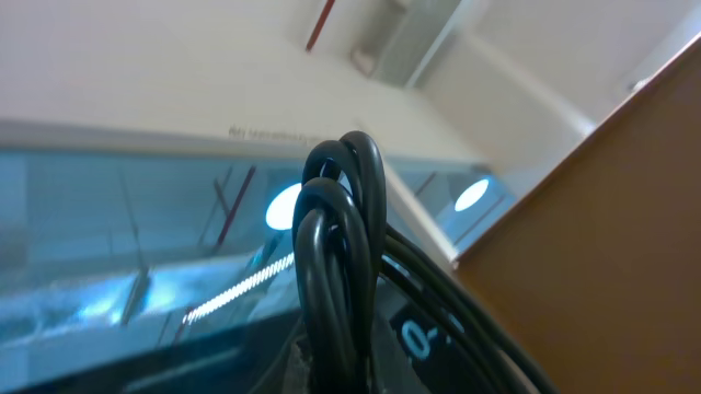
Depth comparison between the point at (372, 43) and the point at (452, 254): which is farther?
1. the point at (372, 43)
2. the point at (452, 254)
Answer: 1
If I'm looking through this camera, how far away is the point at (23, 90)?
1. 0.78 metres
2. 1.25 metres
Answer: 1
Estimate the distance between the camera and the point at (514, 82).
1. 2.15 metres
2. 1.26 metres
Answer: 1
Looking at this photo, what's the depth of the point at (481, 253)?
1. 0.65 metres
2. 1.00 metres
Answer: 2
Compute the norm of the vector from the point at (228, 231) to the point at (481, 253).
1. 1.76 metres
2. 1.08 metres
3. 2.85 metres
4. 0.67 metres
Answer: 1
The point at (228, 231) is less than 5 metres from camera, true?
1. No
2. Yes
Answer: 2
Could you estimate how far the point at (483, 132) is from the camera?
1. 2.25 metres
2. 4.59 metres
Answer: 1
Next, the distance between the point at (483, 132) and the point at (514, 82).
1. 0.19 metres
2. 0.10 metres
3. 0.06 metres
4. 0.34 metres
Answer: 4
